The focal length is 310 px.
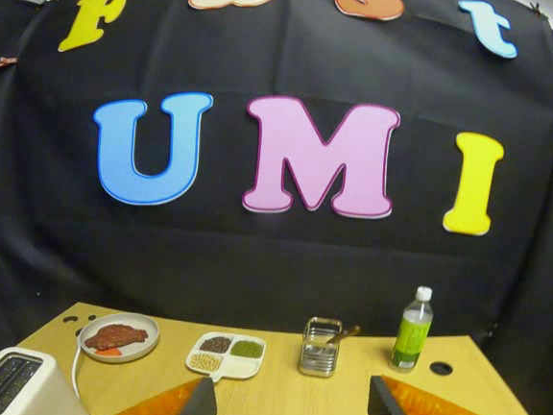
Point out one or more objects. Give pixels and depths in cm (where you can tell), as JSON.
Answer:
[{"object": "toaster", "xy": [13, 399]}, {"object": "divided dish", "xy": [227, 353], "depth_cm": 60.9}, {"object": "green bottle", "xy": [412, 330], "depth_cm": 54.7}, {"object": "metal holder", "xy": [322, 347], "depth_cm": 57.6}]

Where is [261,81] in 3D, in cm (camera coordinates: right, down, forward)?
(-4.3, -37.7, 75.6)

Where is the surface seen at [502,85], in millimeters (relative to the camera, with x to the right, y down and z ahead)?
(678, -480, 728)

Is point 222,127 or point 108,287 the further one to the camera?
point 108,287

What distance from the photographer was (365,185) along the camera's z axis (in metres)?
0.767

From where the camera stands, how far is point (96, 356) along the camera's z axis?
0.547 meters

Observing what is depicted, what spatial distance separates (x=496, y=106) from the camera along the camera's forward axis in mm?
738

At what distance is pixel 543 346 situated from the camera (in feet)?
2.162

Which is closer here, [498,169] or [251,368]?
[251,368]

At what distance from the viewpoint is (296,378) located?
0.560m

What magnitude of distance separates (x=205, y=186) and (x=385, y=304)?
1.980 feet

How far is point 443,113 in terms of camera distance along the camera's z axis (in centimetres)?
74.7

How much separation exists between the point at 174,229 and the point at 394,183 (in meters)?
0.585

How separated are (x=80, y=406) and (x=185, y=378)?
250 millimetres

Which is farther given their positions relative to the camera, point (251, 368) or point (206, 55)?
point (206, 55)

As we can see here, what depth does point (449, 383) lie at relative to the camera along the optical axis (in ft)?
1.626

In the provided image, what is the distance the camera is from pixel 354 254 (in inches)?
30.96

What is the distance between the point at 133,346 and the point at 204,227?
38.8 centimetres
